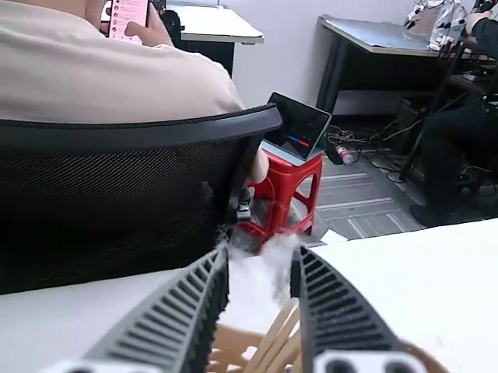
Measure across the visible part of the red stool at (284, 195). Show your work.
Real size ≈ 29.0 cm
Edges: (255, 190), (315, 201)
Size in the image = √((315 − 255)² + (201 − 190)²) = 61 px
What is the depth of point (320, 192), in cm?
199.1
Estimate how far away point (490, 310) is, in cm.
46.5
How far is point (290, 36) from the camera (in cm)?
216.4
